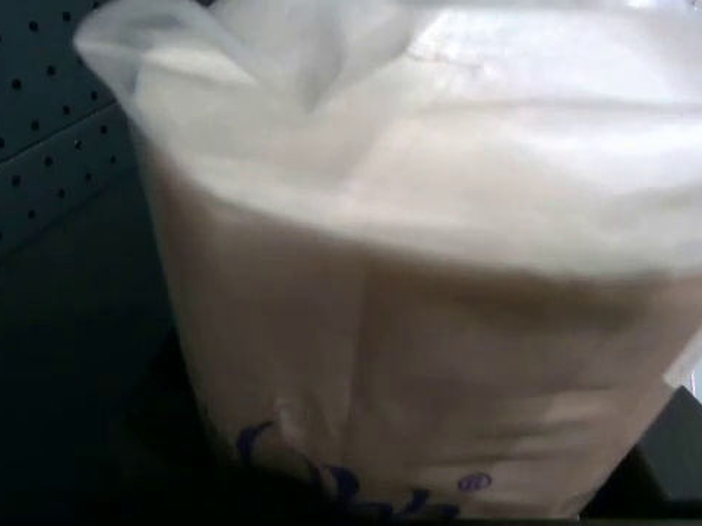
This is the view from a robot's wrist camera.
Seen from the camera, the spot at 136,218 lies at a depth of 0.35 m.
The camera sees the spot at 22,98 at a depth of 0.30 m.
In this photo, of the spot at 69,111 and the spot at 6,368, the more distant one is the spot at 69,111.
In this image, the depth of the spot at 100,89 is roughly 0.35 m.
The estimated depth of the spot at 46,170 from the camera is 0.32 m.
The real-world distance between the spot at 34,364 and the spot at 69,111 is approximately 0.17 m.
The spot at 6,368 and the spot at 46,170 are 0.14 m apart.
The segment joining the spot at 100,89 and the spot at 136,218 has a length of 0.10 m.
